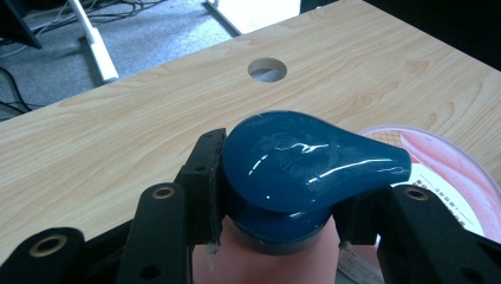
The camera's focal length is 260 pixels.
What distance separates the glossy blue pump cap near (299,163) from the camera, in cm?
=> 7
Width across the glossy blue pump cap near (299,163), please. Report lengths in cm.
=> 3
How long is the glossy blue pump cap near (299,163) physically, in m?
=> 0.05
